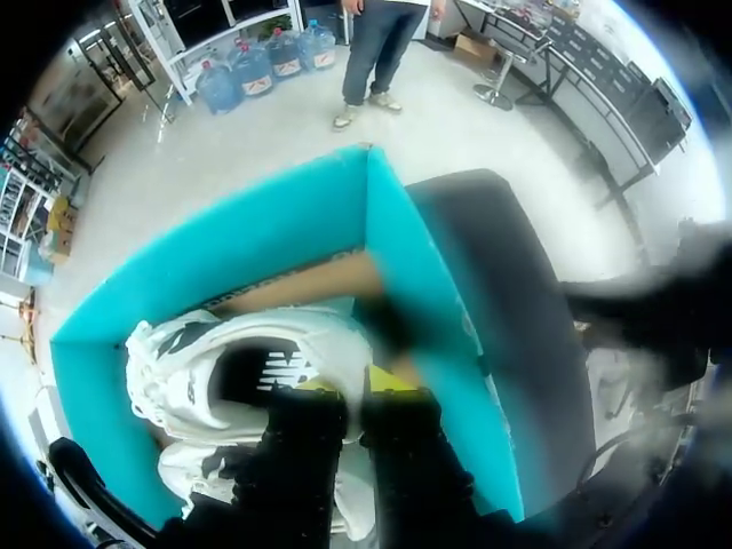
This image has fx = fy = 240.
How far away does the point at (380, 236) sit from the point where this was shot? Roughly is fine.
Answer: 18 cm
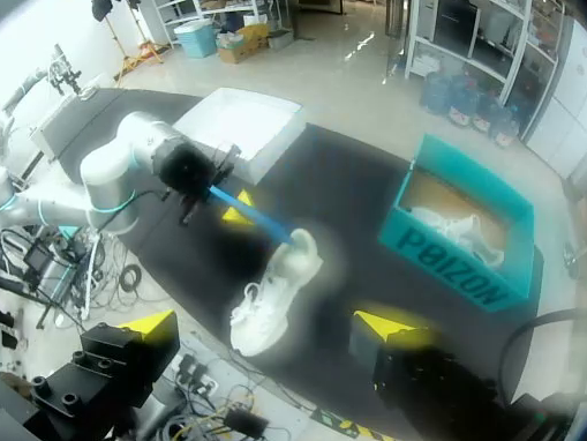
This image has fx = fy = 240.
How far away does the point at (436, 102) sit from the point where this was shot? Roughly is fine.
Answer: 185 cm
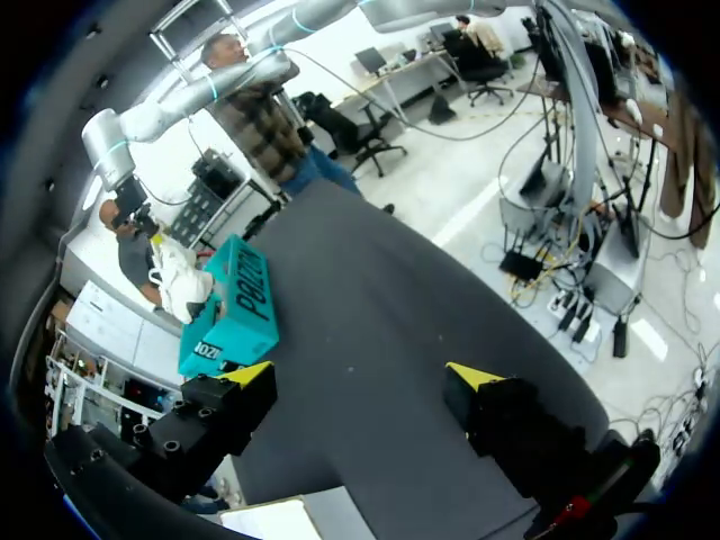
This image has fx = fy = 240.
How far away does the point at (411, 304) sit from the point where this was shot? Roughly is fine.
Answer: 41 cm
